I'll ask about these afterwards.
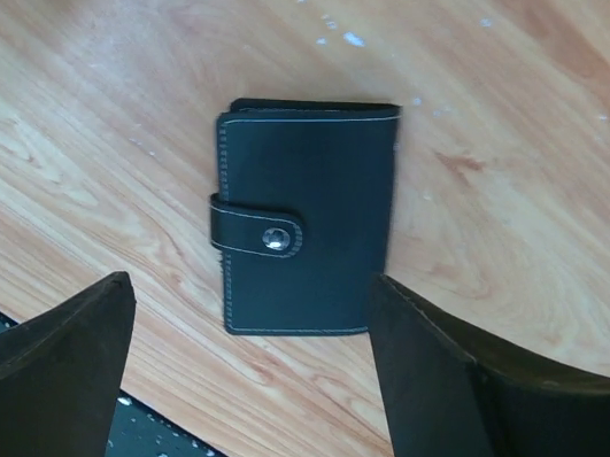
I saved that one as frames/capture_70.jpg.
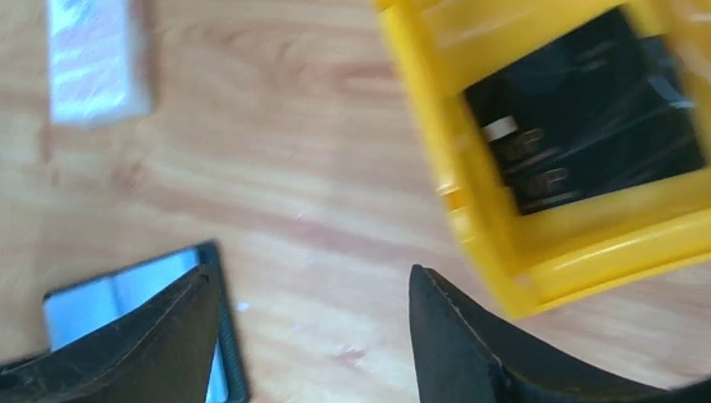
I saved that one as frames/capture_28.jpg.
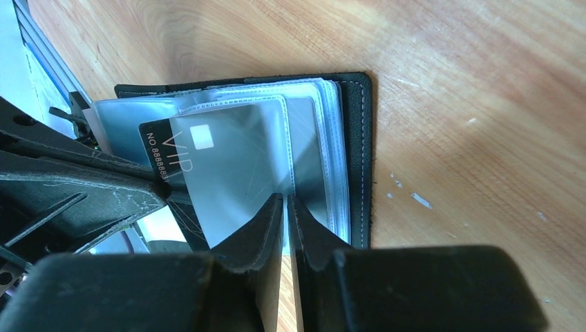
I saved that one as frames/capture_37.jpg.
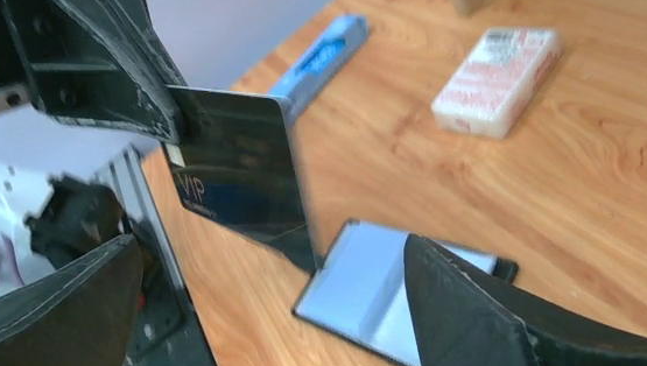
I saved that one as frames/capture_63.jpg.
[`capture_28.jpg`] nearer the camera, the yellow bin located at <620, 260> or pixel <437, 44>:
The yellow bin located at <620, 260>.
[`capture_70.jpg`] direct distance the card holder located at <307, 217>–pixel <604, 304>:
16.3 cm.
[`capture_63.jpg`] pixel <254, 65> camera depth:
81.5 cm.
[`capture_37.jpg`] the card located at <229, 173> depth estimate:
14.9 cm.
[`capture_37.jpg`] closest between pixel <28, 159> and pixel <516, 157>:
Pixel <516, 157>.
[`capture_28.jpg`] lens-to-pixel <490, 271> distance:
23.1 cm.
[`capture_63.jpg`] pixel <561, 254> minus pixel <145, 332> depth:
-12.8 cm.
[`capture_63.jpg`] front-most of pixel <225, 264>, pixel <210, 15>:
Pixel <225, 264>.
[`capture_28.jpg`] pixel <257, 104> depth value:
34.1 cm.
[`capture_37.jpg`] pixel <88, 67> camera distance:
32.9 cm.
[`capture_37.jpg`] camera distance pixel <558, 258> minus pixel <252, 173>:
-5.5 cm.
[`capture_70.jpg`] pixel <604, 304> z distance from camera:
26.4 cm.
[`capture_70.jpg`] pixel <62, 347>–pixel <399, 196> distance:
17.3 cm.
